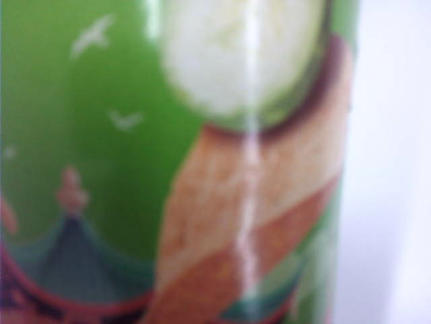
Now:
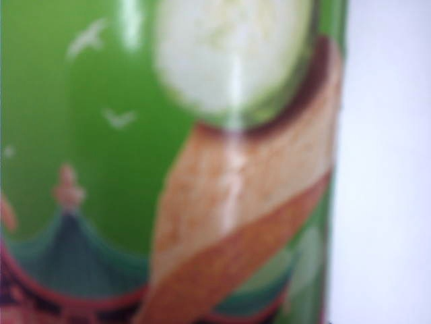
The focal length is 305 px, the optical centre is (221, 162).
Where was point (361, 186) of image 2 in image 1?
out of view
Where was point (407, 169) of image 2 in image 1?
out of view
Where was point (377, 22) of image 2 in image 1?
out of view
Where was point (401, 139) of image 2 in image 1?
out of view
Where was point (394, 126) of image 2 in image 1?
out of view
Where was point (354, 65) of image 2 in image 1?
out of view
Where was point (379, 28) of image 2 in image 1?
out of view
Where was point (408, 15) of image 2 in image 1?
out of view
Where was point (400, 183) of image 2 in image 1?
out of view
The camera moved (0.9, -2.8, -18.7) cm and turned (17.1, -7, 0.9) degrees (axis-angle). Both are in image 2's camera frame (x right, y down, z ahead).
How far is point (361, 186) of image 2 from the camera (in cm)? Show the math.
Same point in image 1: out of view, so can't triangulate
Estimated depth ≈ 26.5 cm
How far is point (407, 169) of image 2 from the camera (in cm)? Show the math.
Same point in image 1: out of view, so can't triangulate
Estimated depth ≈ 26.0 cm
